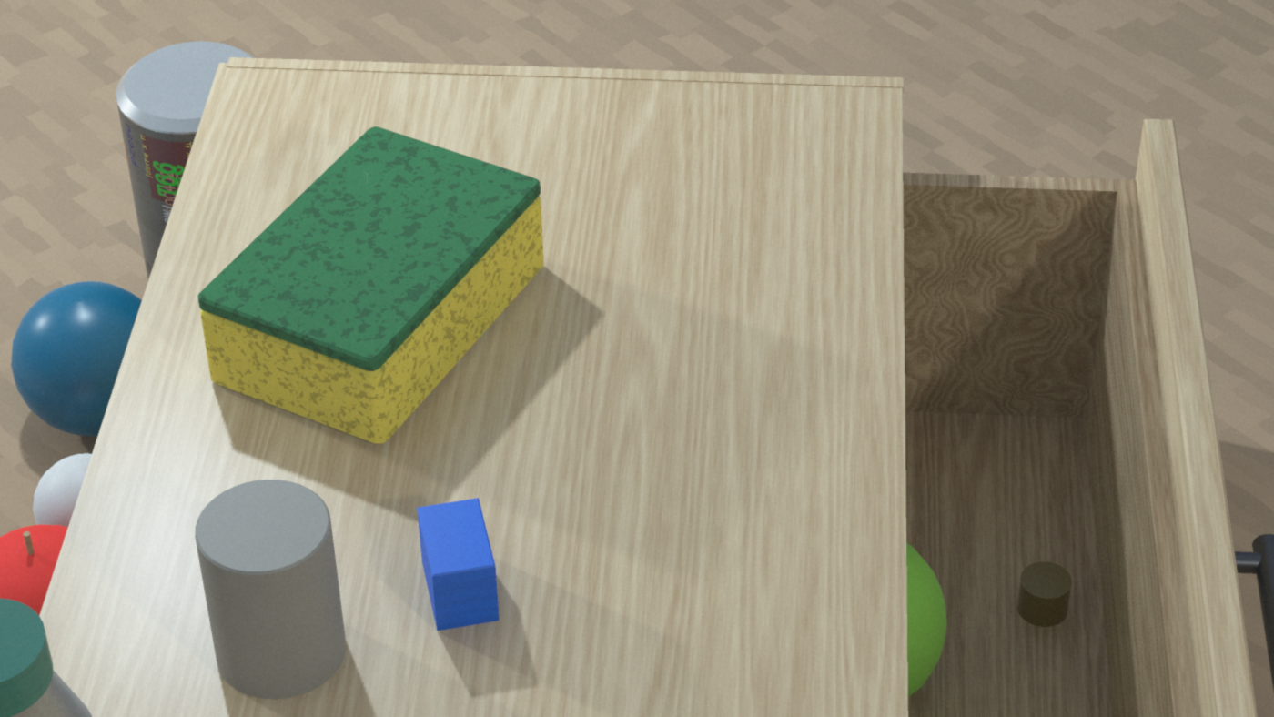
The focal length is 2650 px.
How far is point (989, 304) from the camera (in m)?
1.106
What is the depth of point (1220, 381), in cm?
117.4
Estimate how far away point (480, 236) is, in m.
0.921
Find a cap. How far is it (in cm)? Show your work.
Pixel: (1044, 594)
Opposite edges: (1040, 626), (1048, 562)
Span in the image = √((1048 − 1040)² + (626 − 562)²) = 64 px
Real span ≈ 2.6 cm
Depth = focal length × real span ÷ span in the image = 2650 × 2.6 ÷ 64 = 107.7 cm
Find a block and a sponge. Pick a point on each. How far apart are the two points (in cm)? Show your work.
Block: at (458, 564), depth ≈ 82.2 cm
Sponge: at (373, 283), depth ≈ 90.3 cm
Offset across the image ≈ 9.6 cm
Depth offset = 90.3 − 82.2 = 8.1 cm
Distance = √(offset across the image² + depth offset²) = √(9.6² + 8.1²) = 12.6 cm
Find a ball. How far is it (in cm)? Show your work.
Pixel: (73, 353)
Opposite edges: (44, 421), (90, 281)
Span in the image = √((90 − 44)² + (421 − 281)²) = 147 px
Real span ≈ 6.3 cm
Depth = focal length × real span ÷ span in the image = 2650 × 6.3 ÷ 147 = 113.6 cm
